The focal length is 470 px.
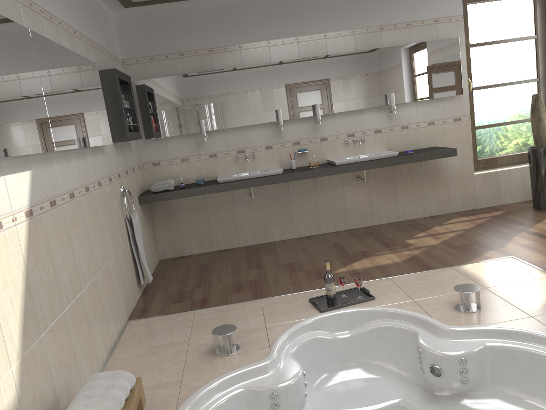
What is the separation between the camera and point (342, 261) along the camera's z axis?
13.8ft

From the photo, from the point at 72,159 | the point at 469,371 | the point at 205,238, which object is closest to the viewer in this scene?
the point at 469,371

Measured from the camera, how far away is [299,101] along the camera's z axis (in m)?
4.97

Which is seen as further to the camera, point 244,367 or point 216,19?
point 216,19

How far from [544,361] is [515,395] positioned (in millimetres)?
271

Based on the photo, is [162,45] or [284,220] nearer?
[162,45]

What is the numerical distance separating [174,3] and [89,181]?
8.12 ft

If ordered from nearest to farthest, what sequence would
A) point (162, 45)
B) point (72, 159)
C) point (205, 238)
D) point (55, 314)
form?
point (55, 314), point (72, 159), point (162, 45), point (205, 238)

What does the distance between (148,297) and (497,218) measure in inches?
140

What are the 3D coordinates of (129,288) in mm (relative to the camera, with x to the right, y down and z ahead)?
(-1135, 661, 3748)

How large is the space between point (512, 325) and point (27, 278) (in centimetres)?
249

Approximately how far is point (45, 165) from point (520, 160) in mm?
5146

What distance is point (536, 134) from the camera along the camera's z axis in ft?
16.0

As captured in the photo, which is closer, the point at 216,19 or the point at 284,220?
the point at 216,19

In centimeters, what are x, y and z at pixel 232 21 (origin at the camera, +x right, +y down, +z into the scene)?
(-42, -189, 487)

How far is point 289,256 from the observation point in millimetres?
4599

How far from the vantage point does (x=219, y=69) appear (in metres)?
4.85

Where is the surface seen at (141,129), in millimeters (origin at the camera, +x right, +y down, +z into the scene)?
(-1376, -790, 4951)

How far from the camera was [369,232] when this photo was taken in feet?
16.6

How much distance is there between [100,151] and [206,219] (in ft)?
5.97

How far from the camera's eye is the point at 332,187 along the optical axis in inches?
206

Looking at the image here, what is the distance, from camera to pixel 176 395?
241cm

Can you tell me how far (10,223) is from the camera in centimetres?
199
